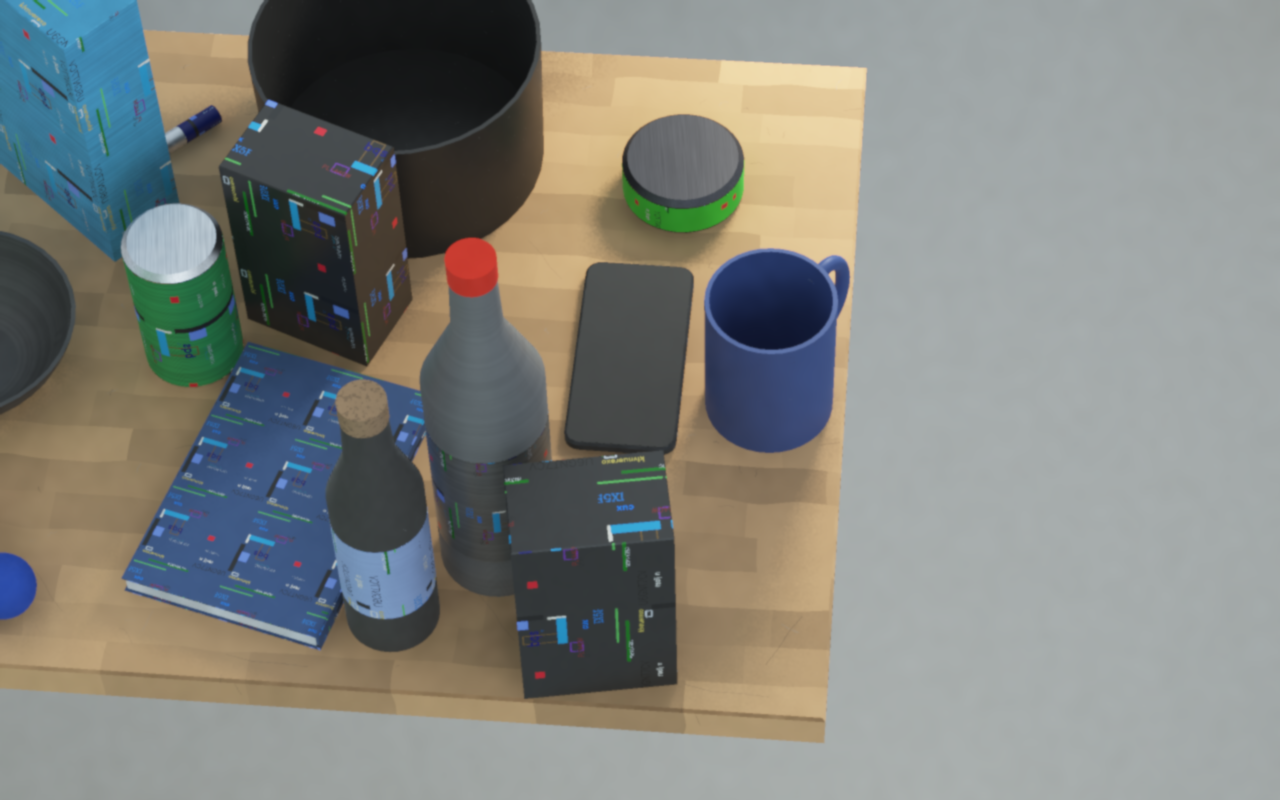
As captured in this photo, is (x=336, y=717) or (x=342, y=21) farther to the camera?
(x=336, y=717)

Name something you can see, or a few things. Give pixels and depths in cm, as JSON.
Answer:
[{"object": "phone", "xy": [629, 358], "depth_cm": 218.5}, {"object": "box", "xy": [317, 231], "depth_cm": 209.4}]

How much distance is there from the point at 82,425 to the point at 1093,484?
51.26 inches

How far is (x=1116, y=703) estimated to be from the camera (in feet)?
9.975

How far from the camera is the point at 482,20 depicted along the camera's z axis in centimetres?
231.0

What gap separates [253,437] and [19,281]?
21.0 centimetres

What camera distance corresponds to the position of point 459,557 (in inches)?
81.21

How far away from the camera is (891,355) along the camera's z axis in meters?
3.282

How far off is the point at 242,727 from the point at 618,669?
109.0 cm

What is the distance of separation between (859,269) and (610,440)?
4.055 ft

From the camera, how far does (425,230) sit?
7.302 ft

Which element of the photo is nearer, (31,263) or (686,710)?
(686,710)

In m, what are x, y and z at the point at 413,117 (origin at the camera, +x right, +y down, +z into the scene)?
(-0.161, -0.201, 2.319)

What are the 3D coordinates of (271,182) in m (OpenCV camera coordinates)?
(-0.235, -0.139, 2.081)

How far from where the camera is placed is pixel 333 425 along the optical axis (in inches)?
84.62

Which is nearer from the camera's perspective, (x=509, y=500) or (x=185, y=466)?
(x=509, y=500)

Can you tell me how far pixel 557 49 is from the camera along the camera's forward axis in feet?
11.589

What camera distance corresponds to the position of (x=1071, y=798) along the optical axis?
9.785 ft
